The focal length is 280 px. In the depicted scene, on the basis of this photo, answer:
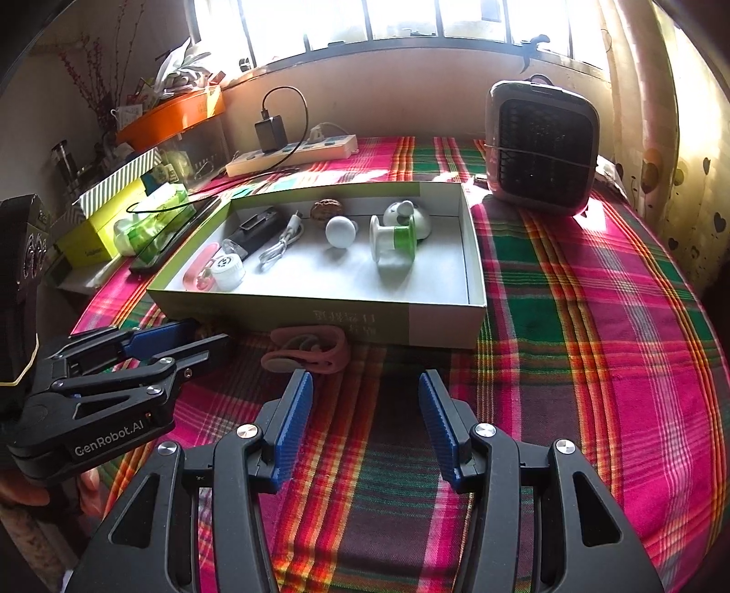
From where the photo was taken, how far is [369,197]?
240 millimetres

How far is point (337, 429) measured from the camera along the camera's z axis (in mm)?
129

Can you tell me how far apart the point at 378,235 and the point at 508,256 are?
0.341 ft

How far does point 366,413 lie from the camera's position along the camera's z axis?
0.437 feet

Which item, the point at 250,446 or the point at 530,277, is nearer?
the point at 250,446

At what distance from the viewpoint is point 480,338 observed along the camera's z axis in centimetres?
15.3

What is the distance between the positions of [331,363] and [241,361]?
0.062 metres

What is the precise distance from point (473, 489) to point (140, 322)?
0.288 m

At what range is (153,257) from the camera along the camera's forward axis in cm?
28.6

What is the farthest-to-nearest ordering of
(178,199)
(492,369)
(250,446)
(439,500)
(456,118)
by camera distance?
1. (456,118)
2. (178,199)
3. (492,369)
4. (439,500)
5. (250,446)

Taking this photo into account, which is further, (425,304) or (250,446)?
(425,304)

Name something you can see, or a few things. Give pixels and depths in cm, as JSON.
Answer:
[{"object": "small grey heater", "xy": [542, 154], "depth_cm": 18.8}, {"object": "orange tray", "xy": [173, 119], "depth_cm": 36.6}]

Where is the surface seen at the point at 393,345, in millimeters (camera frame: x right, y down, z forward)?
(18, 22, 158)

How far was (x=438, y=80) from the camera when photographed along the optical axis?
1.299ft

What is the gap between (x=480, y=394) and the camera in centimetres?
13.0

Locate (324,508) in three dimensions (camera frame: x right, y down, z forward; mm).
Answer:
(-17, 91, 102)

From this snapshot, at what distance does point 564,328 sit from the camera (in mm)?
145

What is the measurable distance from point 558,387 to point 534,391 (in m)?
0.016
